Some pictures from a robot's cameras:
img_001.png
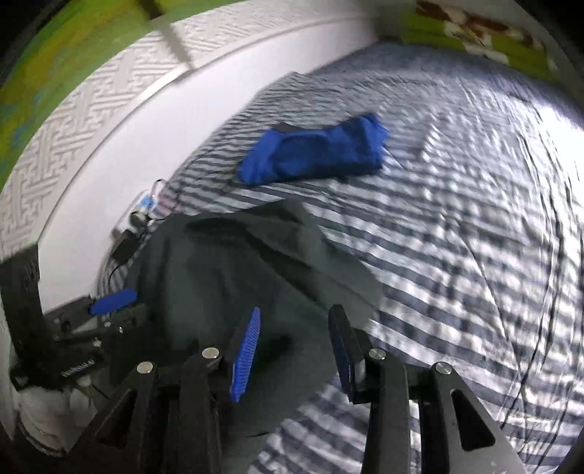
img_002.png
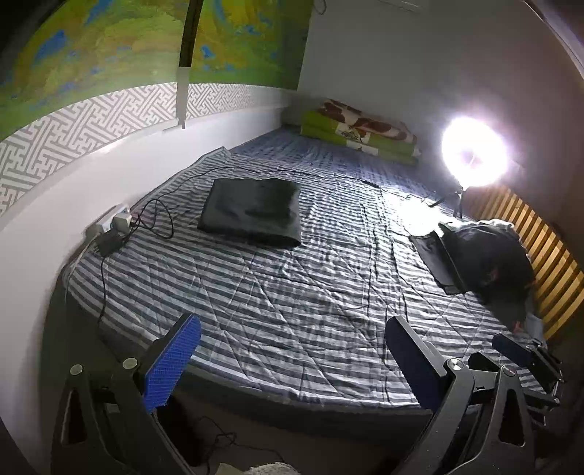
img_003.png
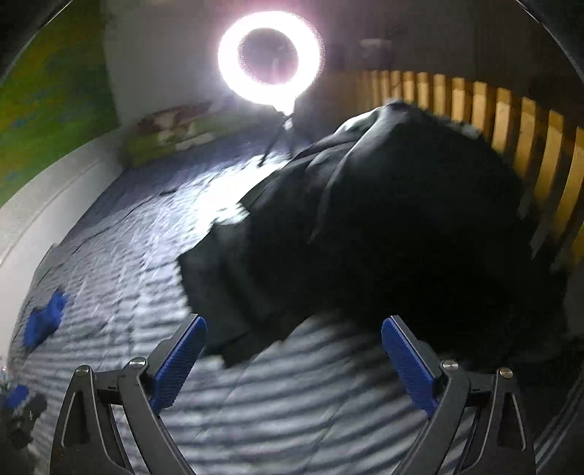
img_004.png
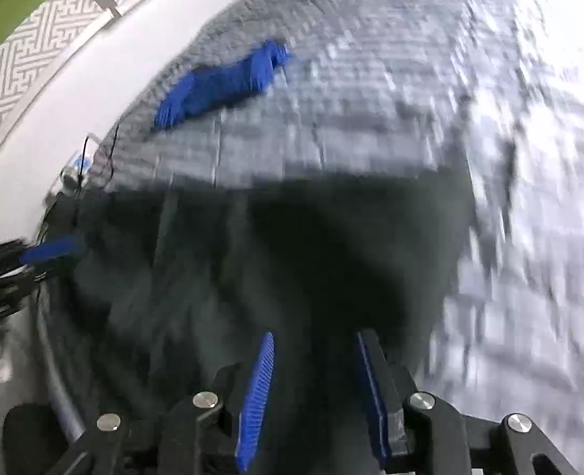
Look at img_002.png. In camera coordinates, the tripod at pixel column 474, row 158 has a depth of 67.3 cm.
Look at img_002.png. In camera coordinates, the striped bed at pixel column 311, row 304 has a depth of 45.3 cm.
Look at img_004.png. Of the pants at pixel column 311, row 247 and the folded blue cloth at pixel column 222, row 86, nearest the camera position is the pants.
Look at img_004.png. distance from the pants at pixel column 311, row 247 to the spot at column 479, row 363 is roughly 11.5 cm
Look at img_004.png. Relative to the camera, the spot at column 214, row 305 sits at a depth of 21.2 cm.
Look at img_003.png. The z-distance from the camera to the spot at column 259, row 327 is 23.9 cm.
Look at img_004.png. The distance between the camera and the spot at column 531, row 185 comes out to 17.3 cm.
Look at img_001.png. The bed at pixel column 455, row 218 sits 18.4 cm from the camera.
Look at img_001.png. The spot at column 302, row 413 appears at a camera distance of 15.1 cm.
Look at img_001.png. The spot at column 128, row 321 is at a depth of 16.5 cm.
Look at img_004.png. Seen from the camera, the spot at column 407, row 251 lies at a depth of 16.3 cm.
